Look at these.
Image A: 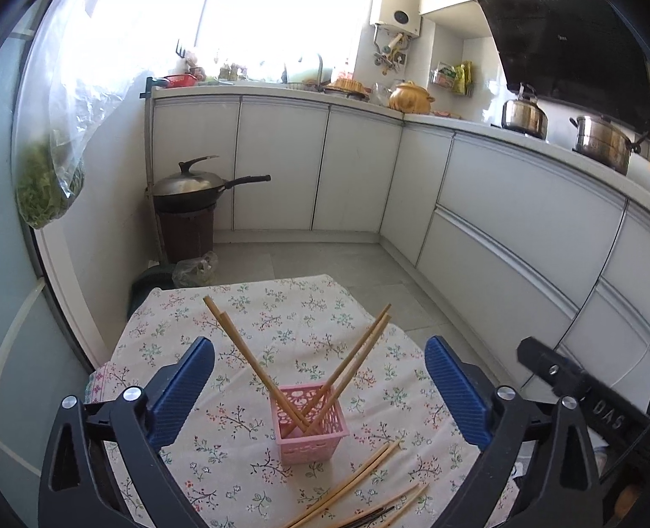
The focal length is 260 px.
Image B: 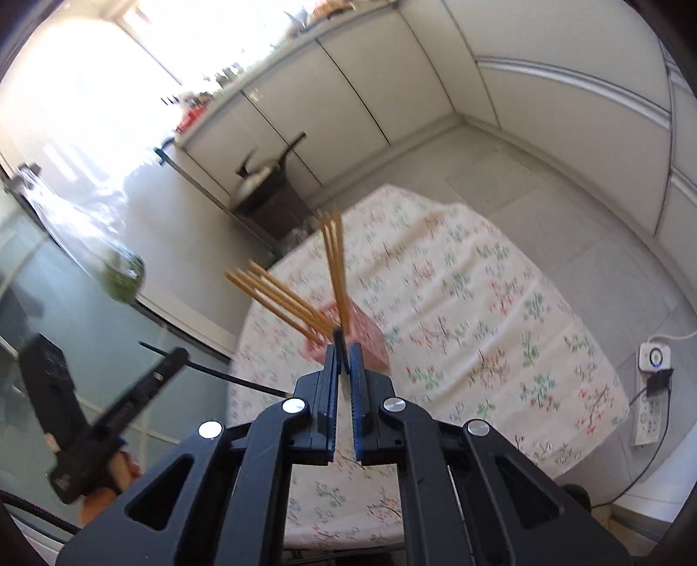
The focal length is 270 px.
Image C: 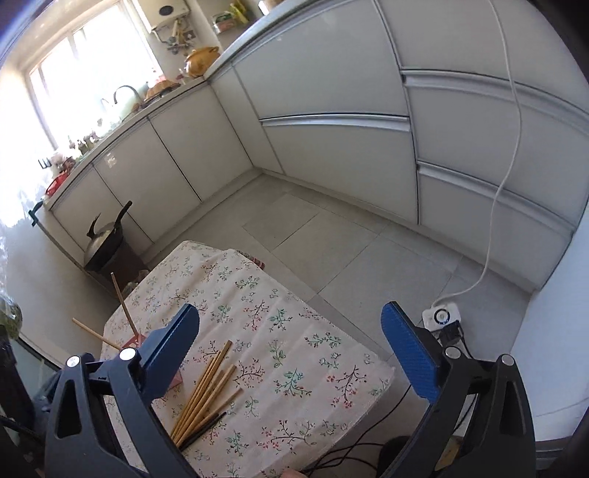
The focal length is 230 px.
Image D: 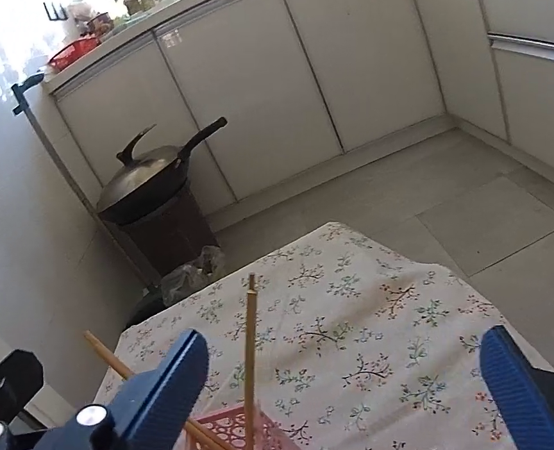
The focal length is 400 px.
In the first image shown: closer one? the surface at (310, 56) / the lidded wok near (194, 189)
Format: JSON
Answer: {"answer": "lidded wok near (194, 189)"}
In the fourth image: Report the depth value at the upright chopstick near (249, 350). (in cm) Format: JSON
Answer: {"answer_cm": 28.0}
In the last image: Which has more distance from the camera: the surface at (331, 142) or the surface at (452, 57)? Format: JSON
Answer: {"answer": "surface at (331, 142)"}
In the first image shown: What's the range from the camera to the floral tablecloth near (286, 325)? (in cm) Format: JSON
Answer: {"answer_cm": 49.5}
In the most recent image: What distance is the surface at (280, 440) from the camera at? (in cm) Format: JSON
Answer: {"answer_cm": 31.7}
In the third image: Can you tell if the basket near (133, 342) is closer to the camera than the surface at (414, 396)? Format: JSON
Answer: {"answer": true}
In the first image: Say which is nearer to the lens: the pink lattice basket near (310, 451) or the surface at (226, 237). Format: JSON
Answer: {"answer": "pink lattice basket near (310, 451)"}
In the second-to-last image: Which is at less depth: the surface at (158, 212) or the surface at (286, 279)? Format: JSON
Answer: {"answer": "surface at (286, 279)"}
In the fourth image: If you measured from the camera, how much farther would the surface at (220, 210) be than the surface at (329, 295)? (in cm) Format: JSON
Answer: {"answer_cm": 87.4}
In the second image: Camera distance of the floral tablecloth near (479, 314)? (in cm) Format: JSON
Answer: {"answer_cm": 33.4}
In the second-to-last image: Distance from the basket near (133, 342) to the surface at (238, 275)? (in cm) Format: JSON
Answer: {"answer_cm": 26.3}
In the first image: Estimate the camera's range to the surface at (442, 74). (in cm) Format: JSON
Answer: {"answer_cm": 117.6}
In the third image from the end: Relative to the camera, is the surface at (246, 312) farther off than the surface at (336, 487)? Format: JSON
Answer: {"answer": true}
